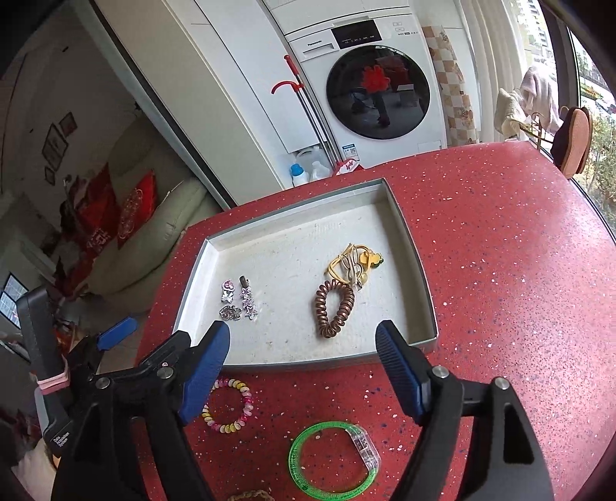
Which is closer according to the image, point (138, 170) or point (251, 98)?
point (251, 98)

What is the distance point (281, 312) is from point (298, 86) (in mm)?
863

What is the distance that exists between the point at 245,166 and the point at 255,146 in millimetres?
115

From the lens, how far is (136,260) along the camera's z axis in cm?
94.2

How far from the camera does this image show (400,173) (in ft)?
1.068

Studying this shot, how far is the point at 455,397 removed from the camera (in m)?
0.054

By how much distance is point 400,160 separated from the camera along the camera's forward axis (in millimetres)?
345

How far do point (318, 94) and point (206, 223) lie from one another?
2.778 ft

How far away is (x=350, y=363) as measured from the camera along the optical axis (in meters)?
0.180

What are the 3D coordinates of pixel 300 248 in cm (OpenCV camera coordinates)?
(-0.2, -1.9, 31.0)

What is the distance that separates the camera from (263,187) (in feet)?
3.413

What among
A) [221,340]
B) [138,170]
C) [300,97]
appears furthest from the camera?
[138,170]

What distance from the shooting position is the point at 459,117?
0.862 m

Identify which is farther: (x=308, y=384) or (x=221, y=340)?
(x=308, y=384)

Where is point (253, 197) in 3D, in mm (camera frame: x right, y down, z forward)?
(-230, -315, 1096)

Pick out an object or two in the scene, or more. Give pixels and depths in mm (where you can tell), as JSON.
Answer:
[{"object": "red table", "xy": [501, 270], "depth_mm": 176}, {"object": "yellow tie", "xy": [352, 264]}, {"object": "brown coil tie", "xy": [334, 306]}]

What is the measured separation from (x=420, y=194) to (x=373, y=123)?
93.0 centimetres

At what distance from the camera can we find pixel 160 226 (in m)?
0.840
